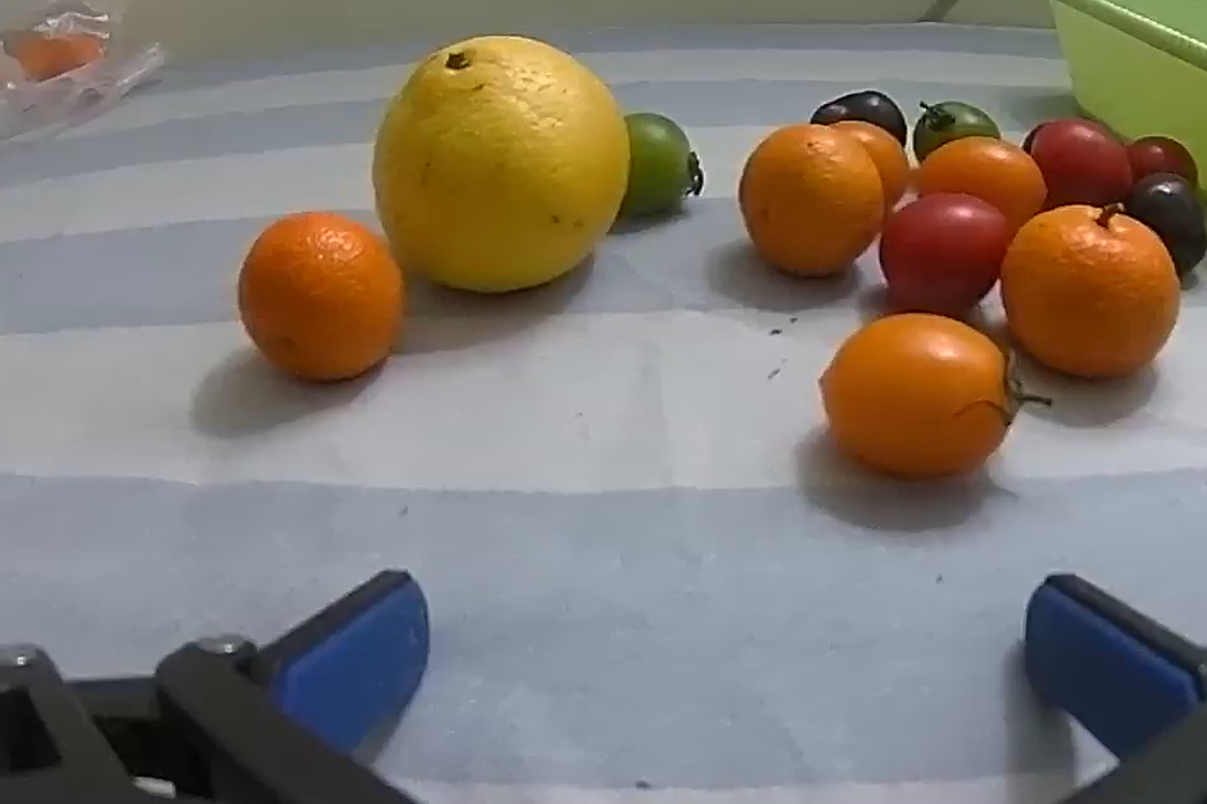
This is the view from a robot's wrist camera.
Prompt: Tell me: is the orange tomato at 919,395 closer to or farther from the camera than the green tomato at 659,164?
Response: closer

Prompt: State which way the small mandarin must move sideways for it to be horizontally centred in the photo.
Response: right

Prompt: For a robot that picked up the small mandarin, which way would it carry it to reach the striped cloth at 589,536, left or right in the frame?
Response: right

